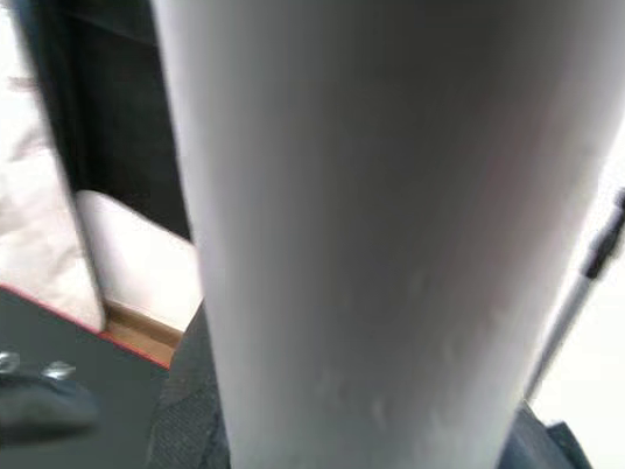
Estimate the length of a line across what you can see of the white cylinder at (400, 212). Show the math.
True size ≈ 6.1 cm
Opposite edges: (188, 212), (587, 212)
Apparent size = 587 - 188 = 399 px
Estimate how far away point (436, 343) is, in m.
0.073
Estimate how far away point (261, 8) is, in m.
0.060
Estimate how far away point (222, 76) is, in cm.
6.6
